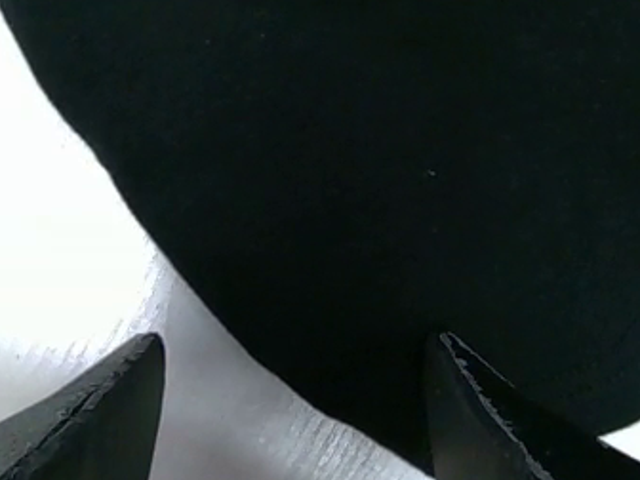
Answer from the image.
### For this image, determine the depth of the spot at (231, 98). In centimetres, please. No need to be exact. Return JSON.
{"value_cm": 15}

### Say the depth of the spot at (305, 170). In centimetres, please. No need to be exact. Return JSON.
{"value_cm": 15}

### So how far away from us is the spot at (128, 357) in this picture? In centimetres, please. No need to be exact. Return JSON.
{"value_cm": 13}

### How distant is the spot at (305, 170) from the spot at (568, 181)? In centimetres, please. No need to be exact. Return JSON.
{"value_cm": 5}

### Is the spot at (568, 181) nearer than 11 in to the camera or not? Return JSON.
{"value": true}

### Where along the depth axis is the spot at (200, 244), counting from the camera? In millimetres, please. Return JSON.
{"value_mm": 154}

